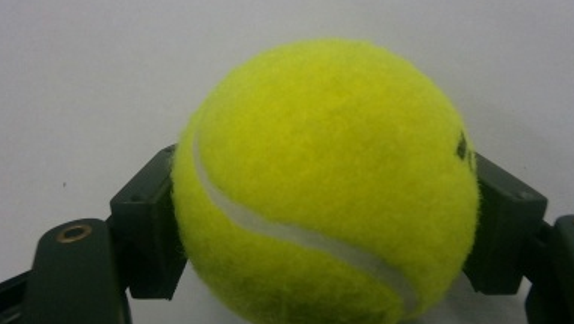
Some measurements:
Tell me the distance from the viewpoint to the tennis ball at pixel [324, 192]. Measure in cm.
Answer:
Looks like 5.4 cm.
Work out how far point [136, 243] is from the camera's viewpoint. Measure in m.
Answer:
Somewhere near 0.073 m.
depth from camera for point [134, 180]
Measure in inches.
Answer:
It's 3.2 in away.
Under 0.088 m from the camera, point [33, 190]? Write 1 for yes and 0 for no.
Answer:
0
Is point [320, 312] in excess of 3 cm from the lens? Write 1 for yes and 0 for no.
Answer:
1
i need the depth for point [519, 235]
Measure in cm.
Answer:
It's about 7.1 cm away.
